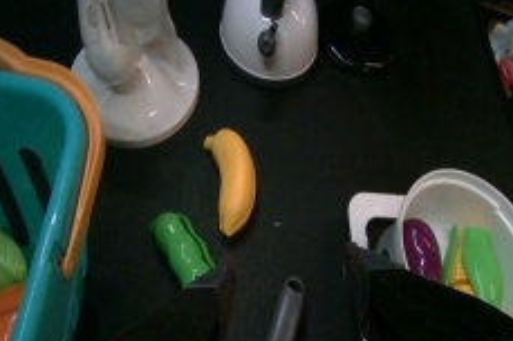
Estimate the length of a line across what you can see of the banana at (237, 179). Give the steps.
Physical size ≈ 3.0 cm
Opposite edges: (220, 183), (255, 177)
Size in pixels = √((255 - 220)² + (183 - 177)²) = 36 px
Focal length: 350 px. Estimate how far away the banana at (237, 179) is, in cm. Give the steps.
Depth = focal length × physical size / size in pixels = 350 × 3.0 / 36 = 29.2 cm
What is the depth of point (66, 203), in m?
0.17
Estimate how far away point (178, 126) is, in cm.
33.6
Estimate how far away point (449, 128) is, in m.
0.40
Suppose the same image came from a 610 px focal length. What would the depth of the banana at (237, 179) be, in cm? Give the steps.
Depth = focal length × physical size / size in pixels = 610 × 3.0 / 36 = 50.8 cm
